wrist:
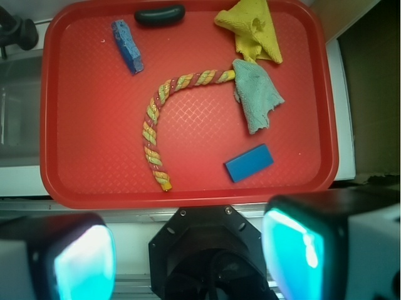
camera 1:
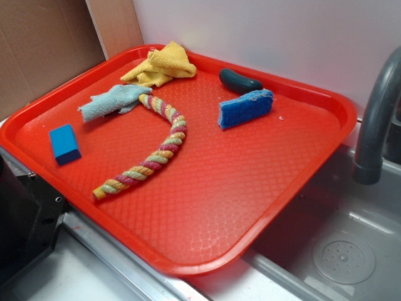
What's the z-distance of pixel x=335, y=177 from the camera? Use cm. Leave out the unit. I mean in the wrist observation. 27.3
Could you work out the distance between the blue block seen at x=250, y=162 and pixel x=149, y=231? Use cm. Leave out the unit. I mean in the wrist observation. 16.8
